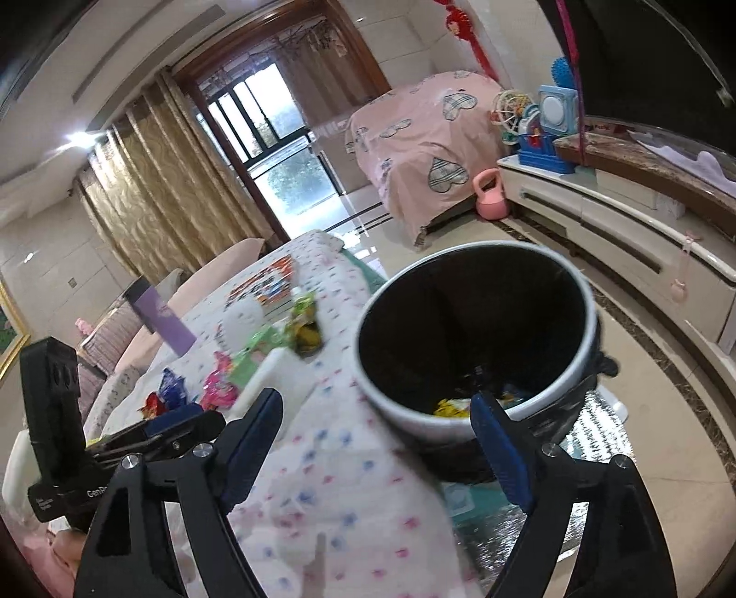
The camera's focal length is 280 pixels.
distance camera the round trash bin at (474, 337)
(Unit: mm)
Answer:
325 mm.
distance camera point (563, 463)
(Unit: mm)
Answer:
61 mm.
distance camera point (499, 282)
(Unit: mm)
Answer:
274 mm.
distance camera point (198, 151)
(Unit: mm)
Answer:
1625 mm.
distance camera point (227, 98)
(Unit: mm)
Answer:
2486 mm.
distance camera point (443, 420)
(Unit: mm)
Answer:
149 mm.
